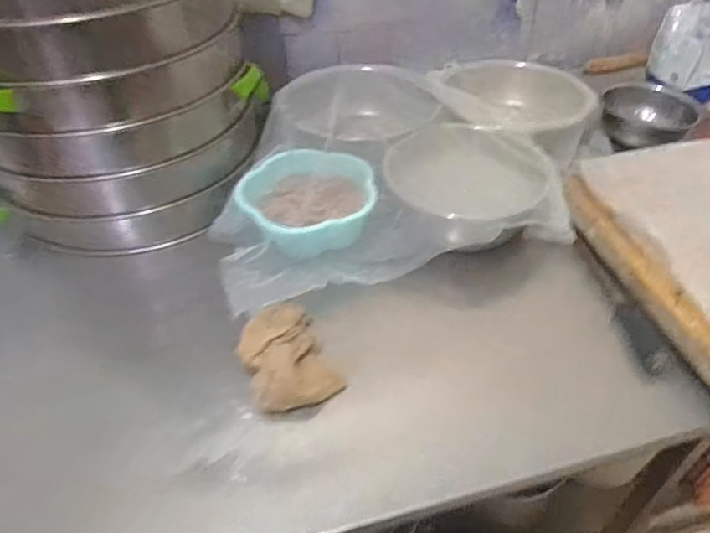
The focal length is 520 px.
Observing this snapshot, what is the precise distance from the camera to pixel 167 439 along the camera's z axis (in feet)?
4.078

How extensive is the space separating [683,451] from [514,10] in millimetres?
1279

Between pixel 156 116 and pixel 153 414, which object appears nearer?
pixel 156 116

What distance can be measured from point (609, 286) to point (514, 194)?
275 millimetres

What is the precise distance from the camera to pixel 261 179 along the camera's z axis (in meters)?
1.042

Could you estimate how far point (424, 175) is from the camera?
1.091 meters

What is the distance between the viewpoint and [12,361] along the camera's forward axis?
1063 millimetres

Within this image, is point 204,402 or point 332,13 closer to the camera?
point 204,402

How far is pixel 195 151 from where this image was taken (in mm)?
1076

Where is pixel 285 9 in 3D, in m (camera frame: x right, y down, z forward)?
(-0.178, -0.665, 1.362)

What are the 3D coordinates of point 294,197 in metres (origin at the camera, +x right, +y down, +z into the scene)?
(-0.121, -0.141, 1.072)

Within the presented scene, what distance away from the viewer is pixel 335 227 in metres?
0.976

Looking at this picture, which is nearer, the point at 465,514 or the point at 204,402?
the point at 465,514

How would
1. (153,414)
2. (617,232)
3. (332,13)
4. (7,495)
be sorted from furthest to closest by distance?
(332,13) → (153,414) → (7,495) → (617,232)

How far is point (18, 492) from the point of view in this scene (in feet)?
3.553

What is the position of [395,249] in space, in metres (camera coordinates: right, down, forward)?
(0.080, -0.033, 0.991)

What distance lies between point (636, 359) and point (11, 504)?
1205 mm

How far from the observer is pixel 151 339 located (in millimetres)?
1185

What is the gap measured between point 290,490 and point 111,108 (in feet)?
2.412

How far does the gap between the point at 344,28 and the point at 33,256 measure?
962 mm

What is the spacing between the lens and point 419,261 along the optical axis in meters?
1.009

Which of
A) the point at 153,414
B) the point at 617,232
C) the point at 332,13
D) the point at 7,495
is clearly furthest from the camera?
the point at 332,13

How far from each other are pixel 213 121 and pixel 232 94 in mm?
67
